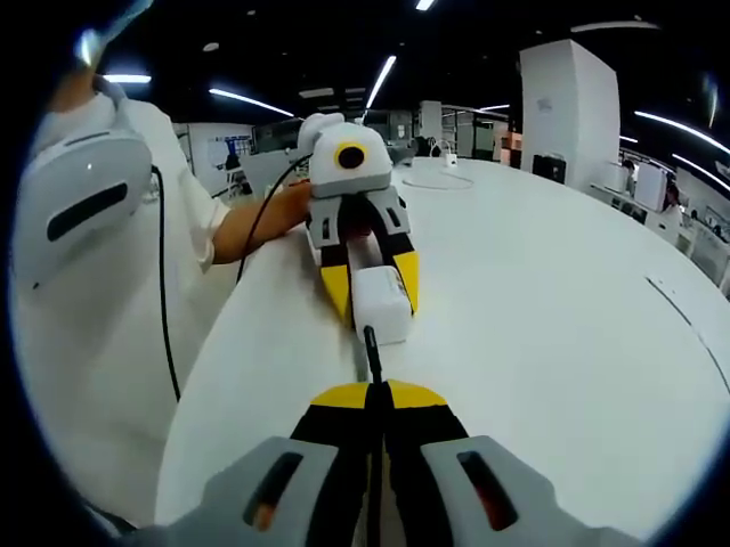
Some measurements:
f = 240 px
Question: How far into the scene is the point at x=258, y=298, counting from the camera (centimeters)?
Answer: 21.6 centimetres.

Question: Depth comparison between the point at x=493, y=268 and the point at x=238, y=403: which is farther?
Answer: The point at x=493, y=268.

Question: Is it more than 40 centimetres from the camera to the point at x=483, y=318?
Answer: No.

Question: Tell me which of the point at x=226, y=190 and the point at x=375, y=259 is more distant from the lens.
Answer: The point at x=226, y=190.

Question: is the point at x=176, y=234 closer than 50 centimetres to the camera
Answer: Yes.

